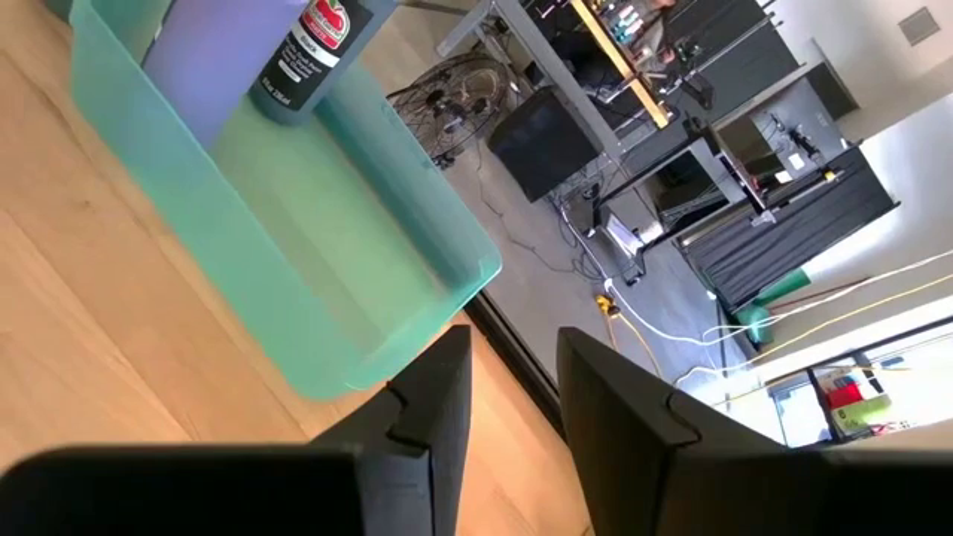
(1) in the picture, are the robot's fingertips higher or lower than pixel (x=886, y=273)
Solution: lower
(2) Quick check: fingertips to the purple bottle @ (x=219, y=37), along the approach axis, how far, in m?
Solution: 0.160
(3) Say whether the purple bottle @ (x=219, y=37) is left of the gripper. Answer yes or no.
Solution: yes
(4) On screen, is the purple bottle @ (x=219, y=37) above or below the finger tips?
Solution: above
